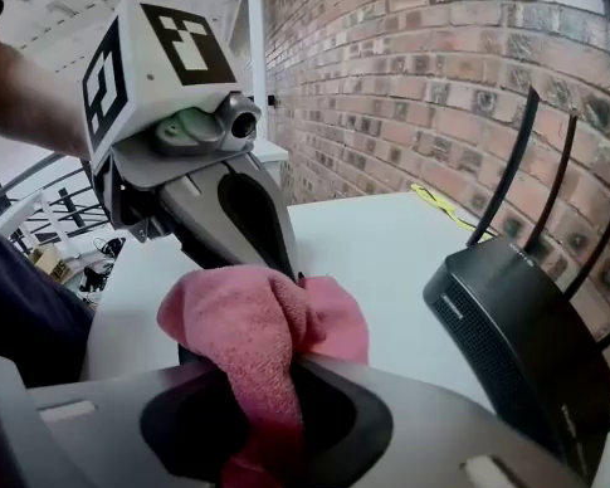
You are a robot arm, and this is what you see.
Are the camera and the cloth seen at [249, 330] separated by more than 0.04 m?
Yes
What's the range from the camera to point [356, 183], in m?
0.681 m
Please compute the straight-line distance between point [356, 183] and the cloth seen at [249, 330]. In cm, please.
69.3 cm
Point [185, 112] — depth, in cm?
7.6 cm
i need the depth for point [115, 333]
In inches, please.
4.2 in
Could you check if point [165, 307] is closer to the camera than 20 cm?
Yes
